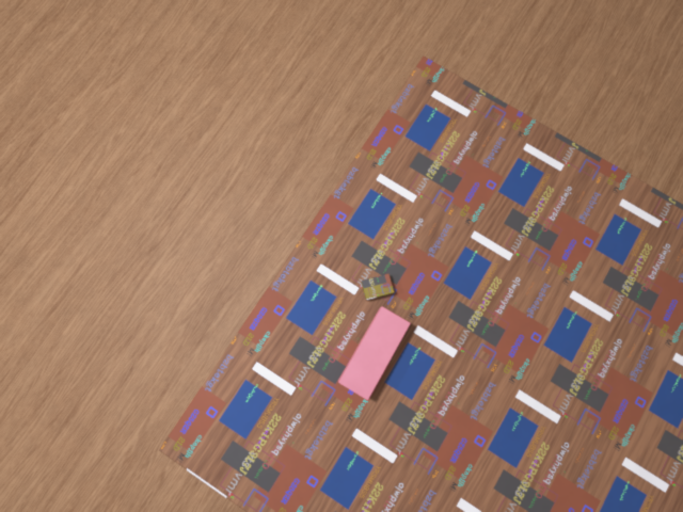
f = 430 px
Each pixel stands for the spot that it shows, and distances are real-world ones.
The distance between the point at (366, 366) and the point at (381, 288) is 148 millimeters.
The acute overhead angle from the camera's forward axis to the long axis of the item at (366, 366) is 27 deg.
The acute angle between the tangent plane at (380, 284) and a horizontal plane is 0 deg.
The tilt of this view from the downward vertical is 10 deg.
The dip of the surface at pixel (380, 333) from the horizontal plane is 0 deg.
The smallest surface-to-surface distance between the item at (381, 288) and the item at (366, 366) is 20 millimeters.
